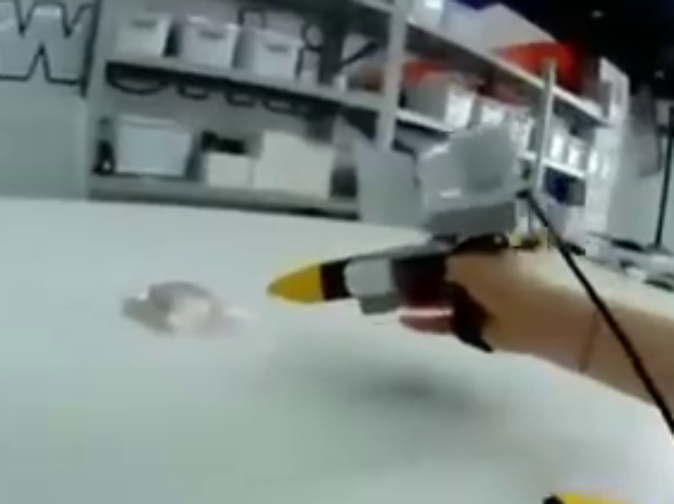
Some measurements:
What's the depth of the point at (190, 340) in this frame? Reply in plain English. Answer: From where the picture was taken, the point at (190, 340) is about 0.39 m away.
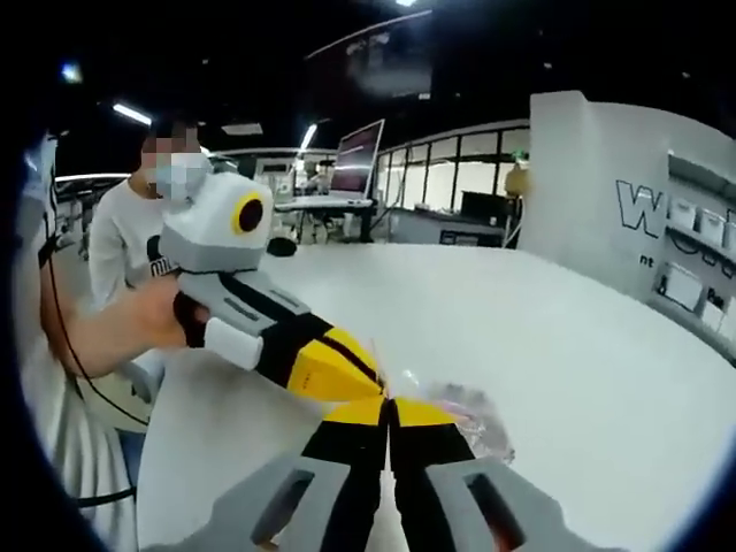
What's the depth of the point at (481, 470) in this frame? Reply in plain English. Answer: From where the picture was taken, the point at (481, 470) is about 0.05 m away.
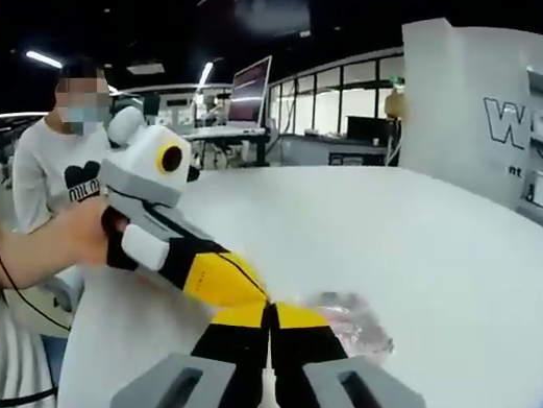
What's the depth of the point at (349, 106) in this frame? Reply in plain English. Answer: From where the picture was taken, the point at (349, 106) is about 3.93 m away.
